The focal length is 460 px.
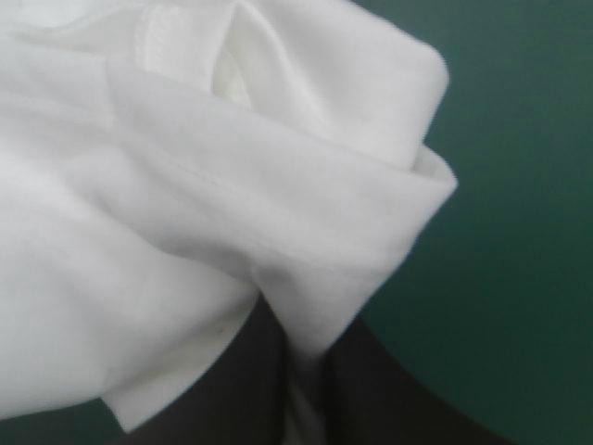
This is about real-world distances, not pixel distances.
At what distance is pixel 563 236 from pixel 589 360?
0.058m

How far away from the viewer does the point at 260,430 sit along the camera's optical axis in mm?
62

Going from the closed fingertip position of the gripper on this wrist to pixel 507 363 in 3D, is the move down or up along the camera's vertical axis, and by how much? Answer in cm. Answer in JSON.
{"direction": "down", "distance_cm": 3.7}

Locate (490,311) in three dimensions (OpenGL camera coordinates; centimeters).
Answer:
(8.0, -4.6, -19.0)

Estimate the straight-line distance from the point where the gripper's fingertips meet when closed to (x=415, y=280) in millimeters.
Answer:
81

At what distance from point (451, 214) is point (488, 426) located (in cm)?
10.1

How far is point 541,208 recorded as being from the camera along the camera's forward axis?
0.177m

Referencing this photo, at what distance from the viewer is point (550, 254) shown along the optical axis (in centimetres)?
18.2

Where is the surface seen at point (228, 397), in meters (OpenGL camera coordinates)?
(-0.010, -0.031, -0.072)

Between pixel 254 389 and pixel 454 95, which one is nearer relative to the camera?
pixel 254 389

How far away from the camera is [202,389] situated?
7.4cm

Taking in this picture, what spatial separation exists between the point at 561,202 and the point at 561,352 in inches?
2.59

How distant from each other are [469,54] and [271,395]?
13.8 cm

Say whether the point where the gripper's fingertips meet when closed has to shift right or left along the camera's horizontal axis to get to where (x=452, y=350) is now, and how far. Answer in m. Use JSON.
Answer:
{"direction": "right", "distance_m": 0.065}

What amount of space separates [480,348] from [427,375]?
0.083ft

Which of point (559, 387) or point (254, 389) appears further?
point (559, 387)

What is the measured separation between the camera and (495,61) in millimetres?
164

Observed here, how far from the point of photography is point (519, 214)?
0.586ft

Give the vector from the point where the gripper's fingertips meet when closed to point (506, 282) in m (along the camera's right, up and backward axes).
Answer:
(0.084, -0.001, -0.064)

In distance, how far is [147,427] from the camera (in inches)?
2.49

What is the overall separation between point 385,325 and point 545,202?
0.260 feet

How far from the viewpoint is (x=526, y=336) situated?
19.2cm

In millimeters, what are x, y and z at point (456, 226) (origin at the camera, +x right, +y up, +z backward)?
(63, -10, -181)

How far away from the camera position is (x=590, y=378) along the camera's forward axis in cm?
19.6
